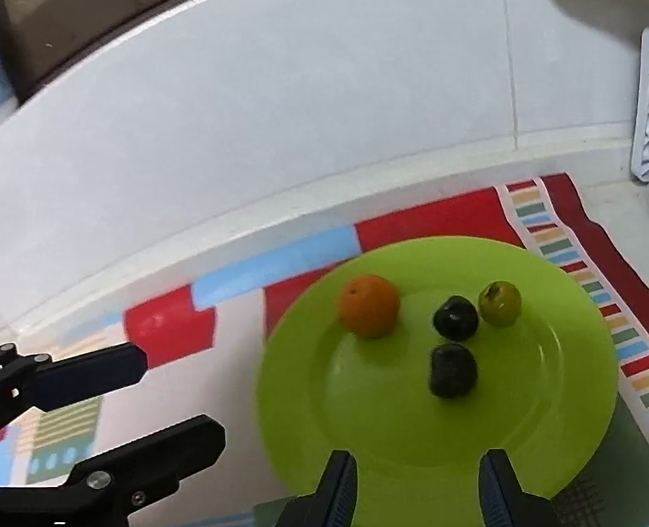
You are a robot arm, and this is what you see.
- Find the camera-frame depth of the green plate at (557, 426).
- 7.1 inches.
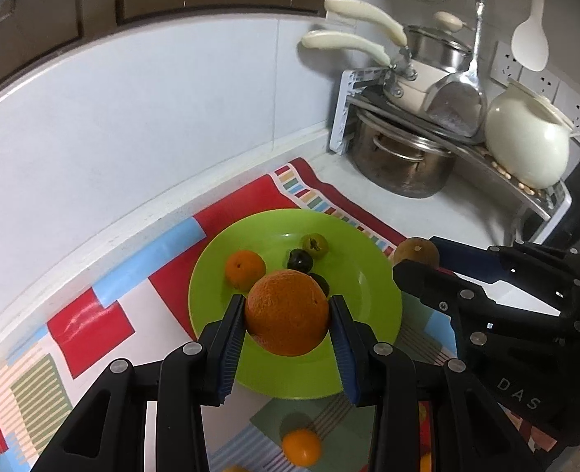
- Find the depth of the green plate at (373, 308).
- 9.8 inches.
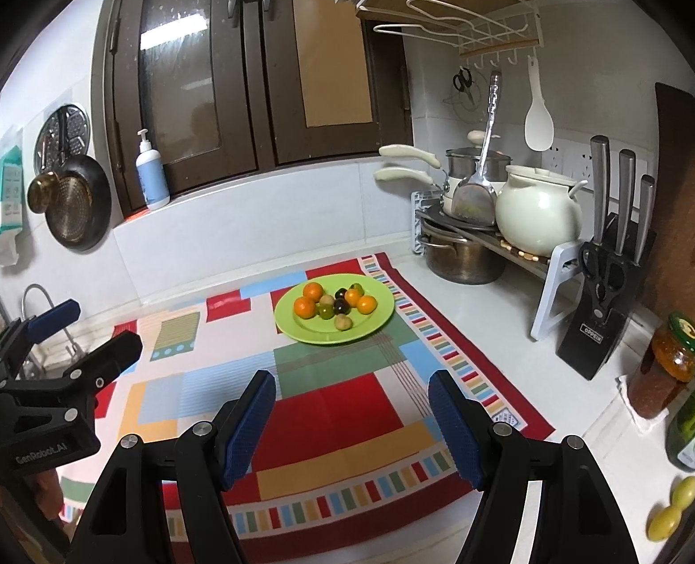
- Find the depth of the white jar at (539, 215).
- 12.4 inches.
